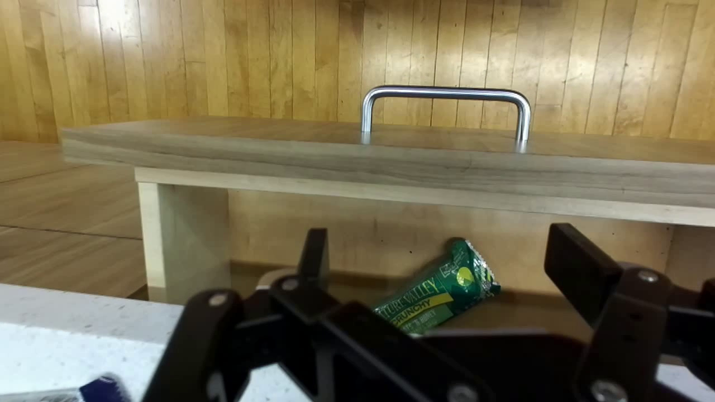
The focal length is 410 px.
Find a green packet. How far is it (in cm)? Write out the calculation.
Pixel: (455, 283)
Opposite edges: (419, 274), (454, 315)
Span in the image = √((454 − 419)² + (315 − 274)²) = 54 px
Actual span ≈ 3.9 cm
Depth = focal length × actual span ÷ span in the image = 410 × 3.9 ÷ 54 = 29.6 cm
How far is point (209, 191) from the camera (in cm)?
31.7
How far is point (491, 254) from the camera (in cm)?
31.9
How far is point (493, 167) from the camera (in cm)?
19.0
